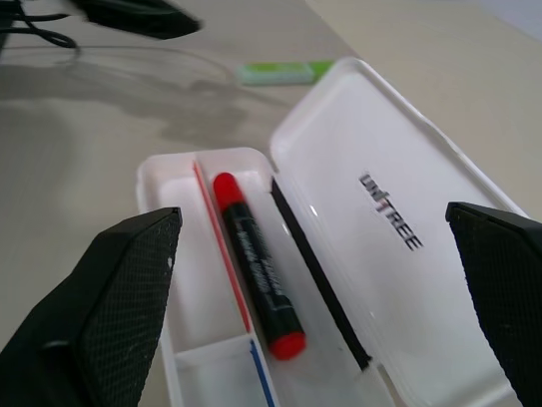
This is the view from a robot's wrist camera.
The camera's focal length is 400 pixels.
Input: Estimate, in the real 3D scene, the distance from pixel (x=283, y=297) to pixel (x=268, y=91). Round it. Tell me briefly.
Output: The distance is about 0.23 meters.
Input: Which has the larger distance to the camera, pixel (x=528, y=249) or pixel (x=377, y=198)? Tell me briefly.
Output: Pixel (x=377, y=198) is further away.
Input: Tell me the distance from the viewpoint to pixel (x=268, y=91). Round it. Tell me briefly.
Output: The camera is 0.37 meters from pixel (x=268, y=91).
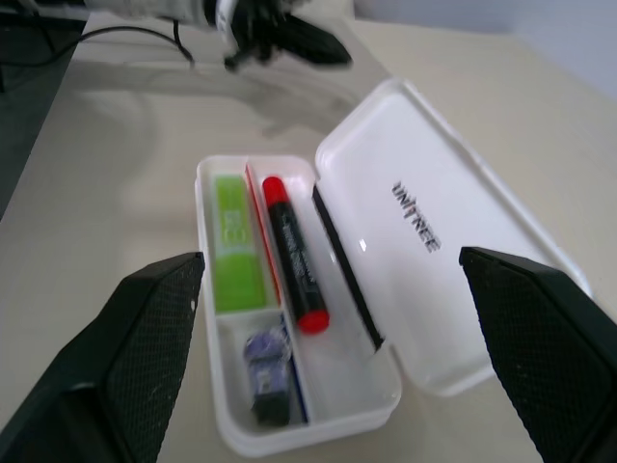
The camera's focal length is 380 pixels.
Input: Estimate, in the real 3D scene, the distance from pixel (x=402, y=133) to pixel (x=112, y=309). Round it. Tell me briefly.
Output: The distance is about 0.20 meters.
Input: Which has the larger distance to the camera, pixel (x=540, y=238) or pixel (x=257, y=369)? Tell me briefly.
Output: Pixel (x=257, y=369) is further away.
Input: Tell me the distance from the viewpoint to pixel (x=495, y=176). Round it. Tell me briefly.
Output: The camera is 0.18 meters from pixel (x=495, y=176).
